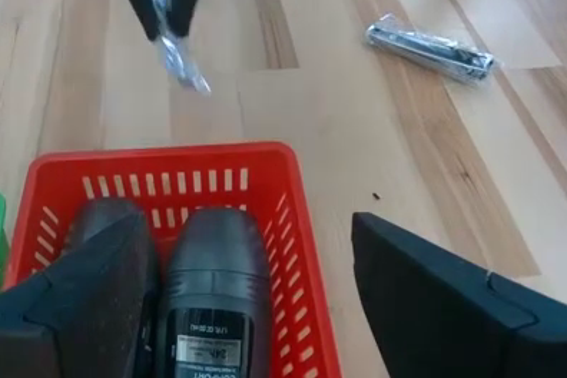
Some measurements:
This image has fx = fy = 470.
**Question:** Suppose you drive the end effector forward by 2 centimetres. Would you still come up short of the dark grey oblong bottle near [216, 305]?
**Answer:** Yes

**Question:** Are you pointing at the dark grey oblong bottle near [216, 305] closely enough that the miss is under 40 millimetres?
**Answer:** No

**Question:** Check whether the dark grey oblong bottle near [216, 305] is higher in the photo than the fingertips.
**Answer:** No

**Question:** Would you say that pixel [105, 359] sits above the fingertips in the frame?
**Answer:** No

